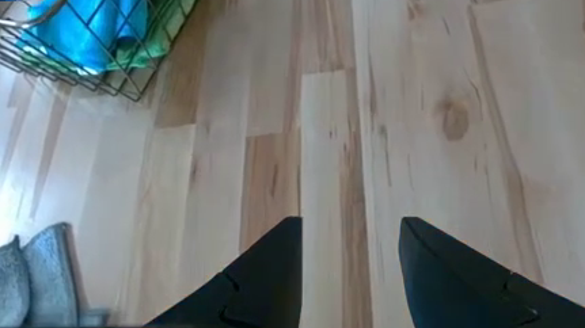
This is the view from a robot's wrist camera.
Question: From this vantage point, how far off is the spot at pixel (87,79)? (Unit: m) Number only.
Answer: 0.414

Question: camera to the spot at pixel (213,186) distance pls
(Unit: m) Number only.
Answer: 0.327

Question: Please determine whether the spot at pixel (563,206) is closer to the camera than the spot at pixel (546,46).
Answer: Yes

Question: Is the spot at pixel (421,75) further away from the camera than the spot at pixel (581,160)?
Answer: Yes

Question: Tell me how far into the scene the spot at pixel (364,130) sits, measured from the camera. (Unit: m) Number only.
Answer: 0.311

